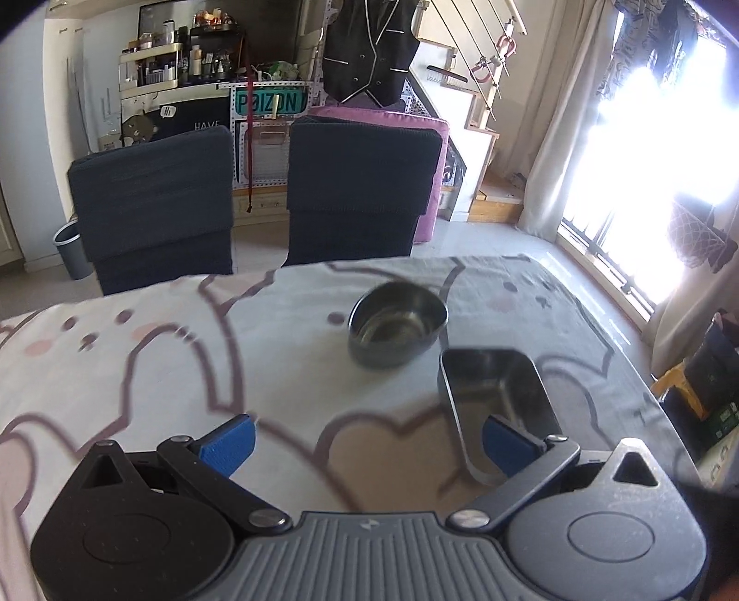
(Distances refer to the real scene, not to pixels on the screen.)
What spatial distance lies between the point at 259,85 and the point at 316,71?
0.939ft

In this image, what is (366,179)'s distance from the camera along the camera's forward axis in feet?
2.68

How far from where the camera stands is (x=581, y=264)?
2.25m

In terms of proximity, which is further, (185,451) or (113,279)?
(113,279)

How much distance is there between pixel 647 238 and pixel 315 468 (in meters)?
2.67

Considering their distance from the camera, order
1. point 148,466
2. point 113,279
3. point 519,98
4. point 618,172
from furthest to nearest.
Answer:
point 519,98 → point 618,172 → point 113,279 → point 148,466

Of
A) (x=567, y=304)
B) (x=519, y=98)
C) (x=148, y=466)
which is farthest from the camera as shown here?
(x=519, y=98)

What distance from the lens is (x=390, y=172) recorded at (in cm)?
81.1

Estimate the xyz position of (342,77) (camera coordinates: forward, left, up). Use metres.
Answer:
(1.322, 0.122, 1.257)

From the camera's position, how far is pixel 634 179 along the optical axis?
1741mm

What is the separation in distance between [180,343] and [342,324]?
0.592 ft

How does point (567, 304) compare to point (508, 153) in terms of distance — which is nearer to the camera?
point (567, 304)

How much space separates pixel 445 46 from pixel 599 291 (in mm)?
1918

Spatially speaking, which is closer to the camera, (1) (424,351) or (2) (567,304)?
(1) (424,351)

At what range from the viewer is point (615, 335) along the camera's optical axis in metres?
1.76

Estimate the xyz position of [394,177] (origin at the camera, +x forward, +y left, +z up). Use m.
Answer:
(0.826, -0.069, 0.414)

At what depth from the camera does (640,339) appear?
1793 millimetres

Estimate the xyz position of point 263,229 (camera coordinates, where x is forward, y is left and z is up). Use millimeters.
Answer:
(1839, 595, 614)

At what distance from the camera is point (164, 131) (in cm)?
131.6

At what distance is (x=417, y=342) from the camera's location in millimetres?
328

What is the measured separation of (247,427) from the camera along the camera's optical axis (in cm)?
13.0

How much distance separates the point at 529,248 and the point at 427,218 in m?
0.91

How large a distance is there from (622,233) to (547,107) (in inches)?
45.55
